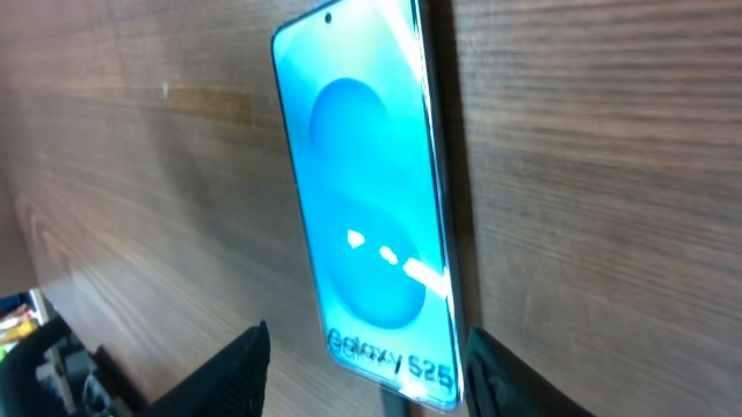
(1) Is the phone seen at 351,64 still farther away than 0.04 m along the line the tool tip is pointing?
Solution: yes
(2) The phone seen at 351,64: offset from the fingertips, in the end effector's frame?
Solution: 0.005 m to the left, then 0.063 m up, then 0.060 m forward
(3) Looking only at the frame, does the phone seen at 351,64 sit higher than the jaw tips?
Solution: yes
